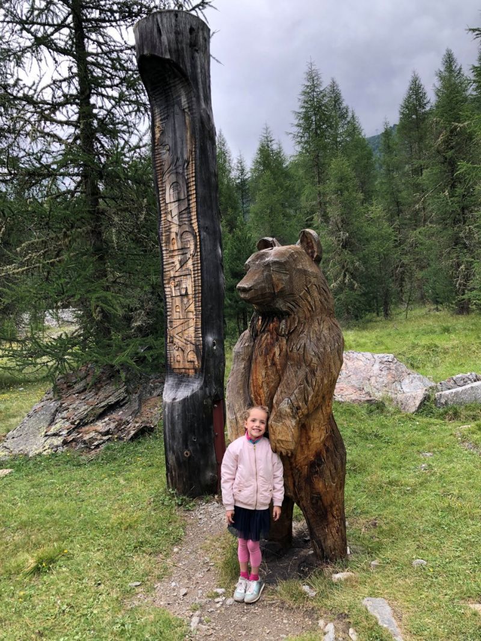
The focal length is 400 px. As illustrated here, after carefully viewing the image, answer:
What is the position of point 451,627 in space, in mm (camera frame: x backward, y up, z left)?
(-2309, -1783, -1223)

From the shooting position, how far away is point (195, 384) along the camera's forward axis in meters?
4.61

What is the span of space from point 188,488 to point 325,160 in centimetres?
1913

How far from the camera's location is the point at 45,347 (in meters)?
6.68

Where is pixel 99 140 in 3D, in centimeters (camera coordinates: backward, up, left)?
(-739, 335, 262)

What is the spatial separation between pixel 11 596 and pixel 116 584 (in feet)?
2.61

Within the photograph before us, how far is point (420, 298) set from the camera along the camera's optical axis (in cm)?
2436

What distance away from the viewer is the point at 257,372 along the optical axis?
116 inches

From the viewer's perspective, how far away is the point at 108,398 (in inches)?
289

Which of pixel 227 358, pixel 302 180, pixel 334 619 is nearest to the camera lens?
pixel 334 619

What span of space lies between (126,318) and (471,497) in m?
6.67

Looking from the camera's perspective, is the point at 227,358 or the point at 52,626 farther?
the point at 227,358

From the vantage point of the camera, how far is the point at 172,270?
4.77m

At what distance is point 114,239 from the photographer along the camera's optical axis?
287 inches

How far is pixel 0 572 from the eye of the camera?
10.9 ft

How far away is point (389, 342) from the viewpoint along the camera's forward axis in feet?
41.5

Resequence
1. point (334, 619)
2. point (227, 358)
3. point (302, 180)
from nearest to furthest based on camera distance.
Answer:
point (334, 619) → point (227, 358) → point (302, 180)

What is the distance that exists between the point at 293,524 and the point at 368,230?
55.3 ft

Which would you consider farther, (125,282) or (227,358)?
(227,358)

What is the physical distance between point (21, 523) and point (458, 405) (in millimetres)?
6412

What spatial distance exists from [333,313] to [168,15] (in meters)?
3.86

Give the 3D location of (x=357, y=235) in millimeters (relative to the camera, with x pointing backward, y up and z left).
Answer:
(-18453, 3933, -5426)

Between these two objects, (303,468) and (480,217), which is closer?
(303,468)
